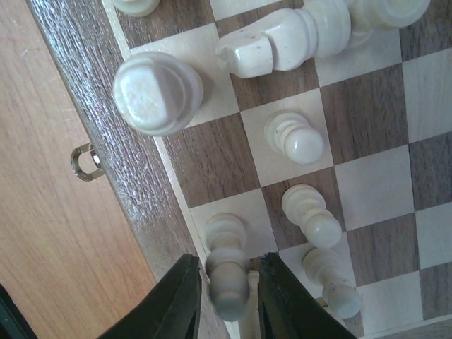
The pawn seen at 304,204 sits 0.10m from the camera.
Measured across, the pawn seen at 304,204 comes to 0.01m.
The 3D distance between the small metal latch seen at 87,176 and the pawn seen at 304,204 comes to 0.08m.
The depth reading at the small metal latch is 0.11m.
